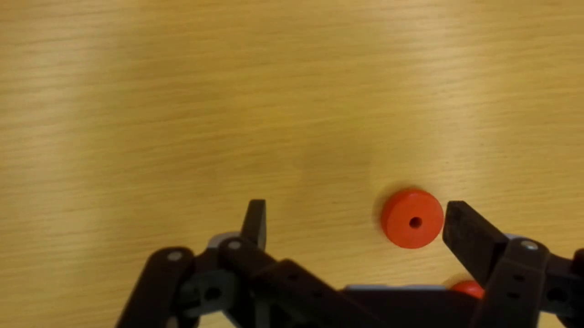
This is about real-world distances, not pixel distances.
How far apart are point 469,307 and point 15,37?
219 mm

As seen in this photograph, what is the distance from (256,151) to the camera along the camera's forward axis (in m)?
0.19

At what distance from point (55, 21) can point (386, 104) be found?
172mm

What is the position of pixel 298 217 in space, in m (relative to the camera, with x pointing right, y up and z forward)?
(0.004, -0.032, 0.204)

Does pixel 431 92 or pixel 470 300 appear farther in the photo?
pixel 431 92

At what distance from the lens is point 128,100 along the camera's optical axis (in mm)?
175

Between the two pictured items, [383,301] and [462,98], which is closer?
[383,301]

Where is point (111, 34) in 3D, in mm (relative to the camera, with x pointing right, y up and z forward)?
(-89, 65, 165)

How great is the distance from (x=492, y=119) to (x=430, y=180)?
0.05m

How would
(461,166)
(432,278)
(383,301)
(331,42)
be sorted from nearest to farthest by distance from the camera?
(383,301), (331,42), (461,166), (432,278)

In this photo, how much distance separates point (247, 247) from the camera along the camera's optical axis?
114 millimetres

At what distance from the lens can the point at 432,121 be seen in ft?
0.63

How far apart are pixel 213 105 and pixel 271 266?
0.358 feet

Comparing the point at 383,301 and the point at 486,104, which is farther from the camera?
the point at 486,104

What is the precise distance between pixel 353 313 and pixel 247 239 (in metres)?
0.05

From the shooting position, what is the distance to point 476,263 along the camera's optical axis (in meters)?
0.13

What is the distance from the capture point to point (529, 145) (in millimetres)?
200

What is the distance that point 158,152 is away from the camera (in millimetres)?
185

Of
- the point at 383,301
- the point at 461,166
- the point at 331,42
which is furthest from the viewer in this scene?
the point at 461,166

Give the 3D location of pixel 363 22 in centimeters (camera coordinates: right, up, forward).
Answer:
(3.6, 7.4, 17.2)

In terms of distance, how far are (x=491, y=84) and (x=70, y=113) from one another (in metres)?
0.23

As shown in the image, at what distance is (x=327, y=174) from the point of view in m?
0.20

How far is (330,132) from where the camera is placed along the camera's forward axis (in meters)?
0.19
